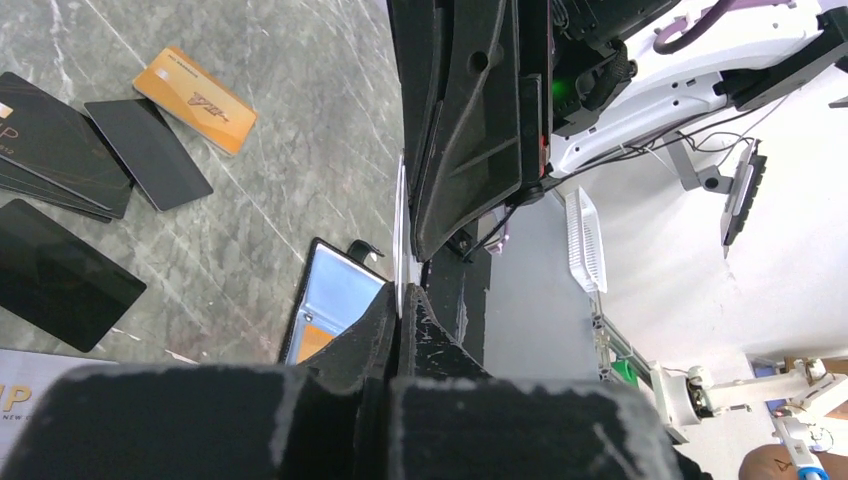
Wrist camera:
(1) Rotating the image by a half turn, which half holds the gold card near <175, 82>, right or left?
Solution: right
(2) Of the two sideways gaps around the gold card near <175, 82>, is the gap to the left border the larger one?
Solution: no
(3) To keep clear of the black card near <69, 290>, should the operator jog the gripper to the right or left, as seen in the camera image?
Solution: right
